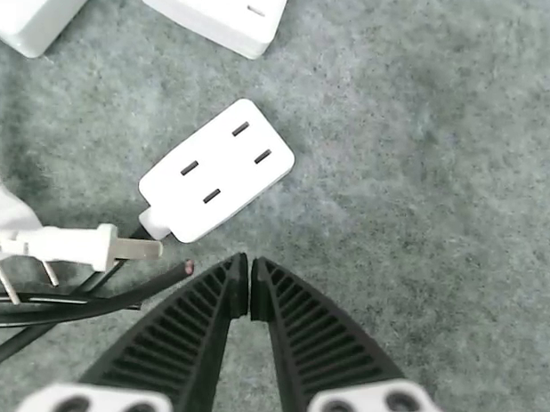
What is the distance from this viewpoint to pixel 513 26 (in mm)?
177

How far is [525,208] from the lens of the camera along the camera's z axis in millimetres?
172

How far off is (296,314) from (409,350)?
3.22 inches

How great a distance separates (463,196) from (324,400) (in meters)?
0.123

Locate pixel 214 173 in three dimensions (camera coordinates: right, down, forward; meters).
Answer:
(-0.021, -0.011, 0.140)

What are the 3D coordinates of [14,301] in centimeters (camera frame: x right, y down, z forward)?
(-8.9, 3.3, 13.8)

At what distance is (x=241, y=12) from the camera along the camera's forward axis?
0.471ft

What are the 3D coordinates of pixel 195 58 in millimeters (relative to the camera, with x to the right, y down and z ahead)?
(-31, -58, 158)

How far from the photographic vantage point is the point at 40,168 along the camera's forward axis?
148mm

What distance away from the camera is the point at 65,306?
143 mm

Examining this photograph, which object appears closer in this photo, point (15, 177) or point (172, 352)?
point (172, 352)

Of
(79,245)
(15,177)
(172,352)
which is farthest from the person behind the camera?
(15,177)

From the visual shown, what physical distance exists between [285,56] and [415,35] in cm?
5.7

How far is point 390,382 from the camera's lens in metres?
0.079

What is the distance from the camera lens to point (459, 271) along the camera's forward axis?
167 millimetres

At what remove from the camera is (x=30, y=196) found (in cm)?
14.7

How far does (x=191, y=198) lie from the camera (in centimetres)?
13.9

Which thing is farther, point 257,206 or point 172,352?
point 257,206

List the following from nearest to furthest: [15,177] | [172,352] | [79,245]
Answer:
[172,352], [79,245], [15,177]

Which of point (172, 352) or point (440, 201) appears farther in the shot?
point (440, 201)

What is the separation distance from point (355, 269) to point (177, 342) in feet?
0.291

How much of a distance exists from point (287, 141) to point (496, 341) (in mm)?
117

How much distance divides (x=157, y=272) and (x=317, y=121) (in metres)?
0.086
